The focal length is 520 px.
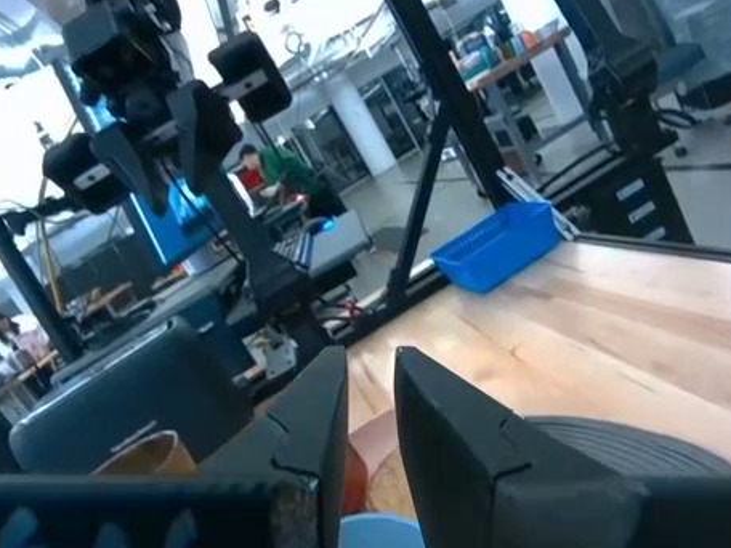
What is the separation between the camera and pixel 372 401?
58.5 cm

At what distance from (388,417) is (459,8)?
13.870ft

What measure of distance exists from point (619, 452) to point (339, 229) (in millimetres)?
1121

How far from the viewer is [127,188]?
40.6 centimetres

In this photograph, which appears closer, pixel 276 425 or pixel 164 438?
pixel 276 425

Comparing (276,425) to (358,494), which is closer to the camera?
(276,425)

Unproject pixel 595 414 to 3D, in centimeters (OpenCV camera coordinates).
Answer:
(16.6, 10.2, 38.9)

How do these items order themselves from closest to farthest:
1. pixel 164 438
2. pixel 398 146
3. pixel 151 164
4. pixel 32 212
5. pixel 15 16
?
pixel 164 438, pixel 151 164, pixel 32 212, pixel 15 16, pixel 398 146

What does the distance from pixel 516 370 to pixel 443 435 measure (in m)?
0.444

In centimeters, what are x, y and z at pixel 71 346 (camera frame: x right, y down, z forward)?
(-72.1, 17.9, 121.1)

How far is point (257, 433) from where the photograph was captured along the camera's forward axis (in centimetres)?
6.7

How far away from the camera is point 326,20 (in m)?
4.801

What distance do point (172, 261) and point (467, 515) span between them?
104.6 centimetres

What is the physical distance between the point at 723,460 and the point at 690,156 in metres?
3.421

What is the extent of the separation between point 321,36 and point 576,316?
4887 mm

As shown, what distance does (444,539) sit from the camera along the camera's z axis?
76 mm

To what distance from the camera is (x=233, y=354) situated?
1.107 meters

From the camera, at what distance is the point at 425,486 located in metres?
0.084

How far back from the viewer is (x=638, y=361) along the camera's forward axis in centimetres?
41.7

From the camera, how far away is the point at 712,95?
11.306 feet

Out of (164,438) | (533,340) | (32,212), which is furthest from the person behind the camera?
(32,212)

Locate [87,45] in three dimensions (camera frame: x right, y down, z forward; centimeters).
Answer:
(-18.6, -15.3, 33.2)

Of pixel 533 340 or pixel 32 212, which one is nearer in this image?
pixel 533 340
